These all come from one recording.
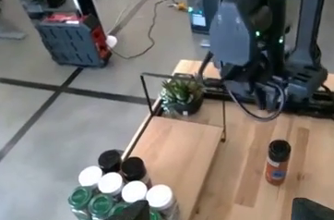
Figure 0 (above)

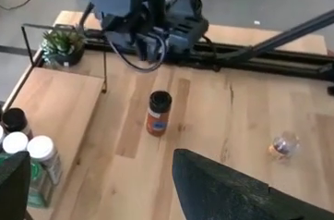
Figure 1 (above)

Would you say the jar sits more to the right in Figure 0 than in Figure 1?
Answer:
Yes
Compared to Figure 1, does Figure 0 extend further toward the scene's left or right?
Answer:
Left
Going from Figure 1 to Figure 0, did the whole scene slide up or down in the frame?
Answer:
Down
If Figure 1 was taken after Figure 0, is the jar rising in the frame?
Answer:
Yes
